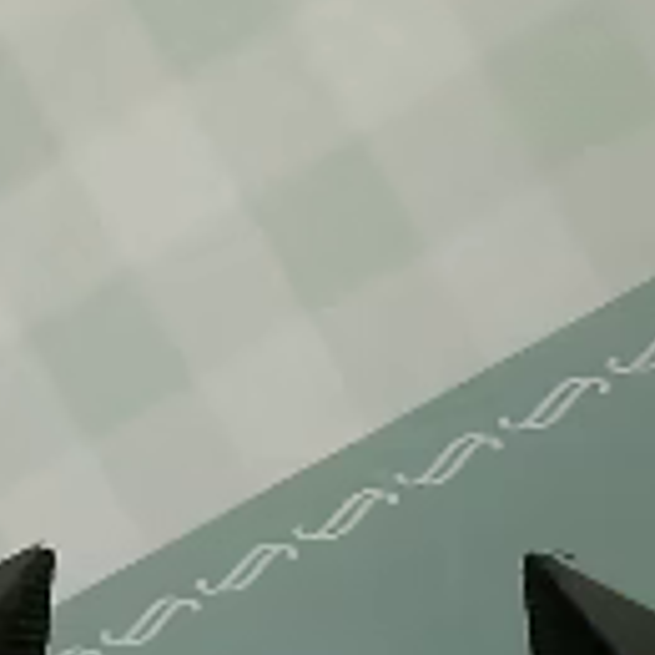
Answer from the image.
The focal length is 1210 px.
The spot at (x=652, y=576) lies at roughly 35.6 centimetres from the camera.
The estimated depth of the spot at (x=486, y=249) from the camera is 35.6 centimetres.
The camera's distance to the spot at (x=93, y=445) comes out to 36.8 centimetres.
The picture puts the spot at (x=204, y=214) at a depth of 36.2 centimetres.
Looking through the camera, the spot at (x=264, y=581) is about 36.6 centimetres away.
